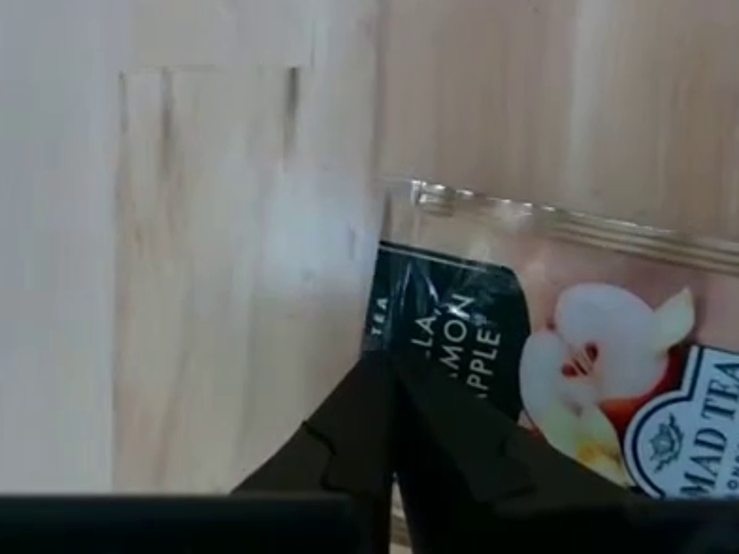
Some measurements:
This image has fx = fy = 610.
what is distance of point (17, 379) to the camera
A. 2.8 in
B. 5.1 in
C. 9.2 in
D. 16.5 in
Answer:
B
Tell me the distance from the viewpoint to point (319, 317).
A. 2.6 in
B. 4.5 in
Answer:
B
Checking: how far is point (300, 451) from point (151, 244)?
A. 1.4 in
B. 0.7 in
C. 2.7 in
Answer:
C
